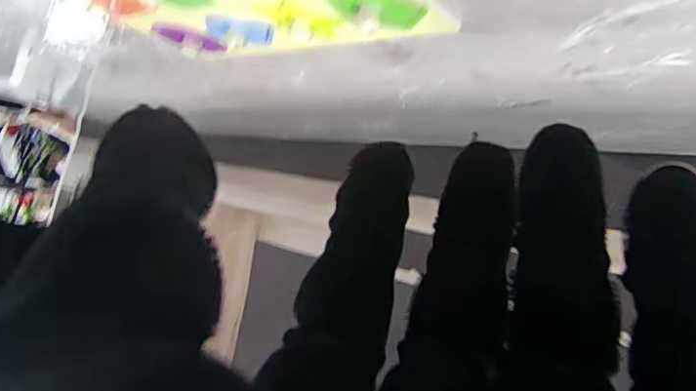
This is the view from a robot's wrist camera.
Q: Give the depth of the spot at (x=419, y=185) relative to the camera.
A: Roughly 0.629 m.
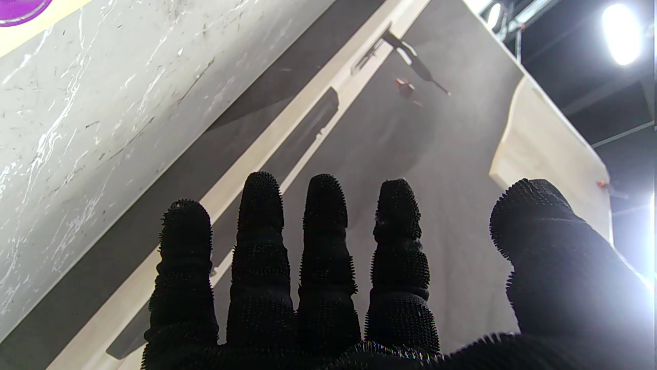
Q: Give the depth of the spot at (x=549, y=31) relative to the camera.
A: Roughly 3.412 m.
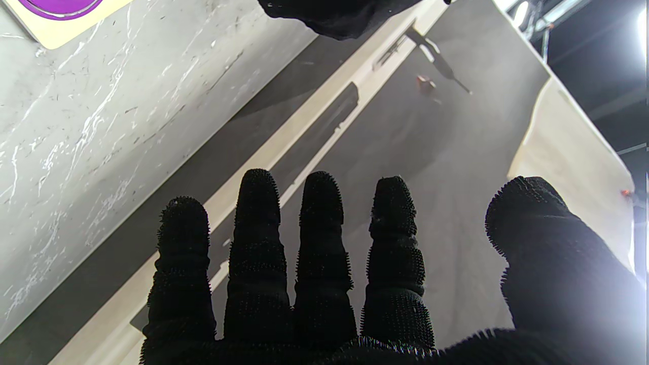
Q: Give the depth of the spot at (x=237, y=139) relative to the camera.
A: Roughly 0.493 m.
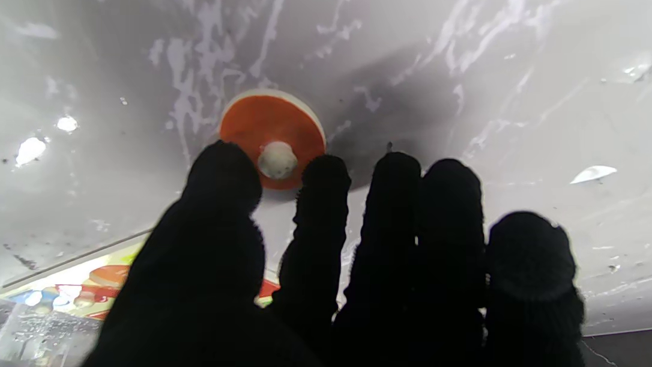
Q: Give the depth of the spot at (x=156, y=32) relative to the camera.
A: Roughly 0.090 m.
